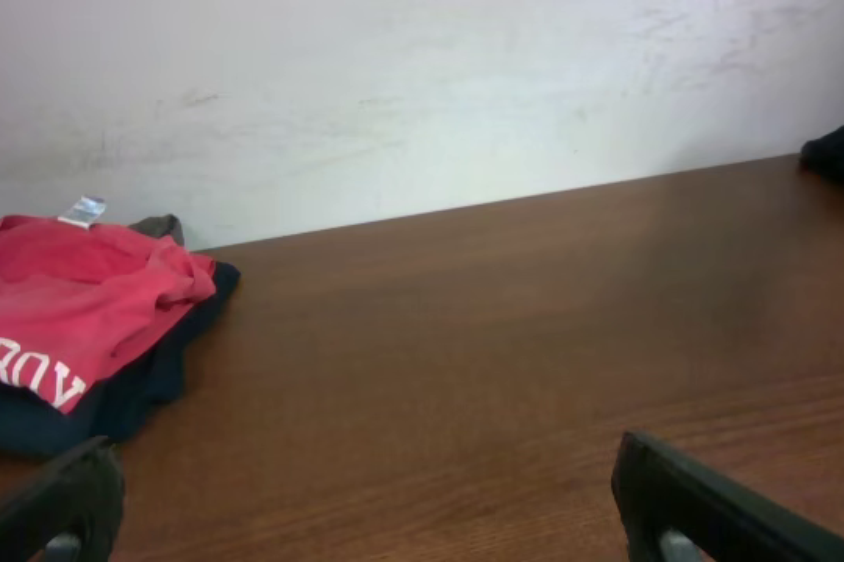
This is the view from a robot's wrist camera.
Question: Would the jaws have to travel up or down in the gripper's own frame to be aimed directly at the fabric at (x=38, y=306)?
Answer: Down

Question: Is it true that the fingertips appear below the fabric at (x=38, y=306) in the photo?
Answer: Yes

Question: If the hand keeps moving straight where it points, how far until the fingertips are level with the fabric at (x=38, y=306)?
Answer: 22.8 centimetres

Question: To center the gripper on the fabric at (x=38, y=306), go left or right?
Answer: Left

